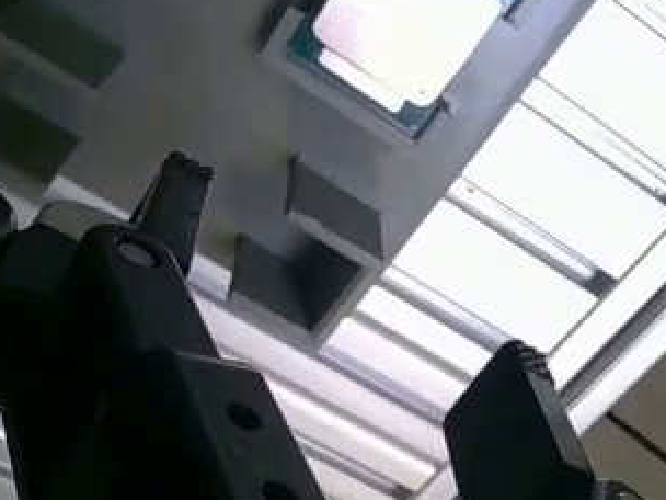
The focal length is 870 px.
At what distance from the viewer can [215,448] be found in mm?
76

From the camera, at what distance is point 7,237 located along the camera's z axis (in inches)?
3.99

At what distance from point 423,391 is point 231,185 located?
0.111 m

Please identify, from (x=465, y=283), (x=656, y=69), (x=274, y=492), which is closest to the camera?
(x=274, y=492)

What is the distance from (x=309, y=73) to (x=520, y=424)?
145 millimetres

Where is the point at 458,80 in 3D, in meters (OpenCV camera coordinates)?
(0.038, -0.051, 0.266)

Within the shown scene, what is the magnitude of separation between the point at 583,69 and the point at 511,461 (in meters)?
0.173

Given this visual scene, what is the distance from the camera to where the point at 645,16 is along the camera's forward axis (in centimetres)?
26.9

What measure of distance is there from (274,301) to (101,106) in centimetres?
8.1

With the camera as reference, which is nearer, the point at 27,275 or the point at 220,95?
the point at 27,275

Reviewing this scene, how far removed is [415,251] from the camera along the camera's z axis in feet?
0.993

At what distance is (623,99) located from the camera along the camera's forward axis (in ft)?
0.918

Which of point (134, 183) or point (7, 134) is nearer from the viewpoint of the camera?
point (7, 134)

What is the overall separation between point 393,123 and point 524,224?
0.066 metres

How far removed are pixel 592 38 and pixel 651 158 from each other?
4.7 cm

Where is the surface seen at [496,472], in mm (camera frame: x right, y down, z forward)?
(26, 36, 138)

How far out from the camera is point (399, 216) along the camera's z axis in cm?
28.8

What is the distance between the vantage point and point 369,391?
329 mm

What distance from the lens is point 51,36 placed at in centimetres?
24.2

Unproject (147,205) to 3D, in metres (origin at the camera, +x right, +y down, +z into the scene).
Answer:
(-0.027, -0.006, 0.127)

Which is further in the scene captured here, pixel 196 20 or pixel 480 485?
pixel 196 20

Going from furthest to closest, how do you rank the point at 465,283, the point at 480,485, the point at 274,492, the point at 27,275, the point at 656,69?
the point at 465,283 → the point at 656,69 → the point at 480,485 → the point at 27,275 → the point at 274,492

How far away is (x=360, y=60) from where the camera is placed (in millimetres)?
251
